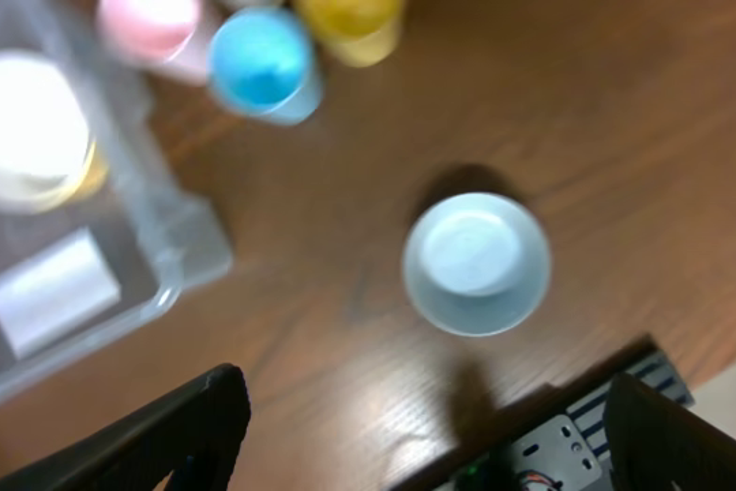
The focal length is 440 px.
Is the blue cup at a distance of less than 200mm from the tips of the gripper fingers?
no
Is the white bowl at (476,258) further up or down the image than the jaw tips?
up
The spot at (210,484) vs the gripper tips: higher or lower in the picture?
lower
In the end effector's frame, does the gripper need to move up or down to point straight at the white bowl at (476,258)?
down
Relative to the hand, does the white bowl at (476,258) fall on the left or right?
right
